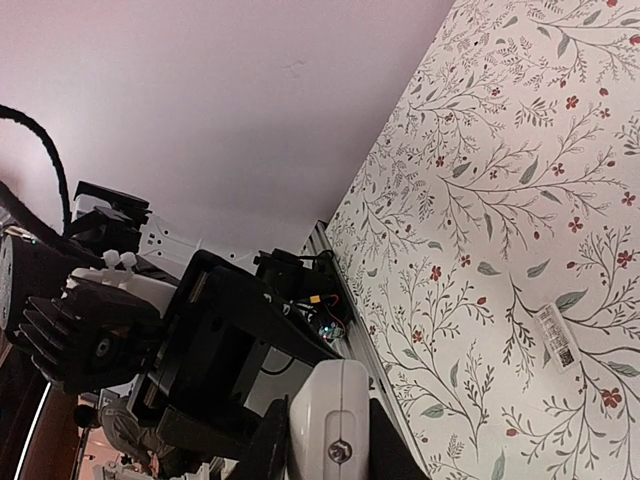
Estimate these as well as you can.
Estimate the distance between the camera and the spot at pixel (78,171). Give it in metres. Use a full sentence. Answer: From where the picture was taken, the spot at pixel (78,171) is about 0.619 metres away.
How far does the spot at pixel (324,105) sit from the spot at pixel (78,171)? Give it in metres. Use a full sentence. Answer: In the real scene, the spot at pixel (78,171) and the spot at pixel (324,105) are separated by 0.563 metres, point to point.
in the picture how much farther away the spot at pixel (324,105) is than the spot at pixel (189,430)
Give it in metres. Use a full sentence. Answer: The depth of the spot at pixel (324,105) exceeds that of the spot at pixel (189,430) by 0.522 metres.
